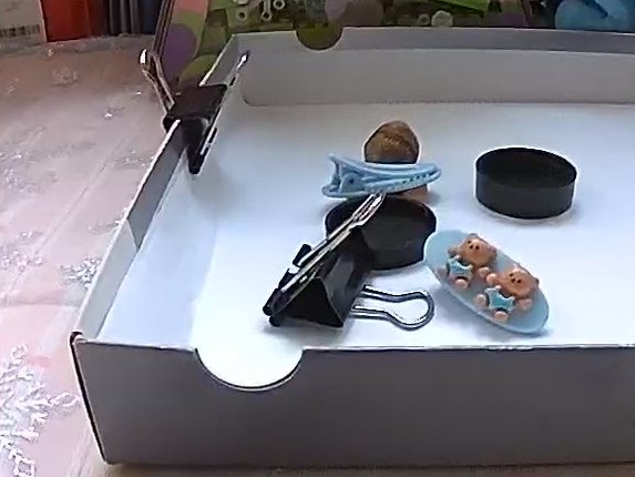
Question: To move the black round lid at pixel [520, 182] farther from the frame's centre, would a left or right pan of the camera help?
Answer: left

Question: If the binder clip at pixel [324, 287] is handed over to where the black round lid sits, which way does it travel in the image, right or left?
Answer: right

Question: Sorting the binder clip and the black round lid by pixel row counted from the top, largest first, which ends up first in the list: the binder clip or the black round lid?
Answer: the binder clip

